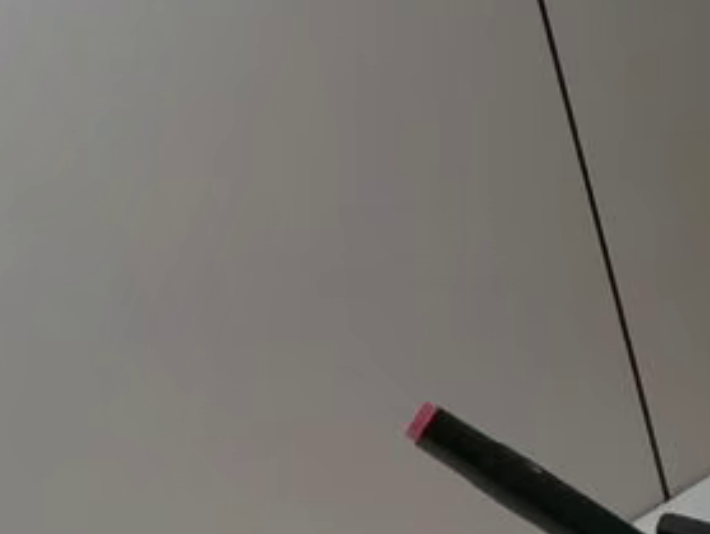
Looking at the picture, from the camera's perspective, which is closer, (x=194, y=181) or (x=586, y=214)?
(x=194, y=181)

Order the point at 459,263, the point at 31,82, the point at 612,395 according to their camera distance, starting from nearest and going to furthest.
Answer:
the point at 31,82, the point at 459,263, the point at 612,395

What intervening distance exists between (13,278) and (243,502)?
163 mm

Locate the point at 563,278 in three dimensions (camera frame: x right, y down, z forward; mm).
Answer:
(124, 7, 590)

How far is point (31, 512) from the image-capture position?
0.488 m

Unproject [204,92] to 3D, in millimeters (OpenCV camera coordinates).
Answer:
(-73, -85, 499)

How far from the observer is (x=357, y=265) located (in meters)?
0.540

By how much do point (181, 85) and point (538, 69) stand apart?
203 mm

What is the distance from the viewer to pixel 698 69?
610mm

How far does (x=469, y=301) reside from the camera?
56.8 centimetres

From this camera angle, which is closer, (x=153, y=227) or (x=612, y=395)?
(x=153, y=227)

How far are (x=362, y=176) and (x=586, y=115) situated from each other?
14.7 centimetres

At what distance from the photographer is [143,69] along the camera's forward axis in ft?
1.598

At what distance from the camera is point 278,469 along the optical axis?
0.534 m

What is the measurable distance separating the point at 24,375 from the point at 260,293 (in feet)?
0.395

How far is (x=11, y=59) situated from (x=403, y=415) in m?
0.271

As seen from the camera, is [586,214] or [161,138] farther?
[586,214]

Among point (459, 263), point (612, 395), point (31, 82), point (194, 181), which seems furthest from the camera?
point (612, 395)

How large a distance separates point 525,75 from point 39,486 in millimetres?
337

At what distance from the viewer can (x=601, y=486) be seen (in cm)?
61.7

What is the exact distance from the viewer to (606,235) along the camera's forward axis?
0.599 metres

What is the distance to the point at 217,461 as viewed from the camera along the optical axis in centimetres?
52.1

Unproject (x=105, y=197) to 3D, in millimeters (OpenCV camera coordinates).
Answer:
(-118, -33, 486)
